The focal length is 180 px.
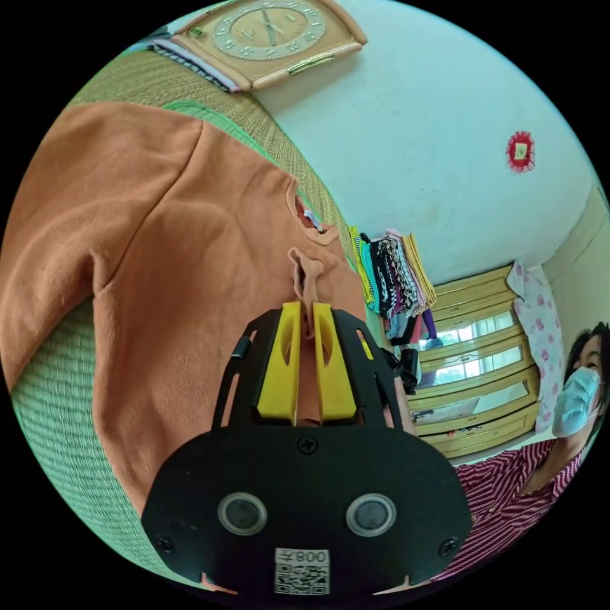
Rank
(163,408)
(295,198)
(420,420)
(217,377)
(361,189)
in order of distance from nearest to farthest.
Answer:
(163,408)
(217,377)
(295,198)
(361,189)
(420,420)

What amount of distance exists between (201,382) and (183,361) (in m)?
0.02

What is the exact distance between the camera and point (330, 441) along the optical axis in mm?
49

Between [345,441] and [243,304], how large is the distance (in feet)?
0.55

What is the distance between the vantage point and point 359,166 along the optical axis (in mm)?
630

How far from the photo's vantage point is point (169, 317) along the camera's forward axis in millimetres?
111

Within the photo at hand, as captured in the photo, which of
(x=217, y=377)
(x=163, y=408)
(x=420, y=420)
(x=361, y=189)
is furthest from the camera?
(x=420, y=420)

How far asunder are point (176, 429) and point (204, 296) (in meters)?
0.11

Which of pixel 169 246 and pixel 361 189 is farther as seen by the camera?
pixel 361 189

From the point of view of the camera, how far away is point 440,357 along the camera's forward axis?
166.4 centimetres

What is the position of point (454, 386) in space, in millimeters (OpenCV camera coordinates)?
(1656, 837, 1498)

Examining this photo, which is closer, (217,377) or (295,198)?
(217,377)

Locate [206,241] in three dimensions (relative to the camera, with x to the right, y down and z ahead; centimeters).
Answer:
(-9.4, -6.5, 14.4)

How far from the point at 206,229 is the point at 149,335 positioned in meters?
0.11

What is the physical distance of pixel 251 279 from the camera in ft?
0.66

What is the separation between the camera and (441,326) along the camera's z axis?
1.70 metres

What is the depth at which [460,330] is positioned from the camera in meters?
1.57

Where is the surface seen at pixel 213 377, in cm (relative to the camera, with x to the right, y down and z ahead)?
(-8.3, 5.8, 13.8)

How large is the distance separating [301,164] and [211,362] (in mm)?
683

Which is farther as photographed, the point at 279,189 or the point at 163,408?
the point at 279,189

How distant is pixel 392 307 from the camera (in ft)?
2.92

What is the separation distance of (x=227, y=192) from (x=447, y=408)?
96.90 inches

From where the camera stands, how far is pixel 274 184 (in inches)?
10.98
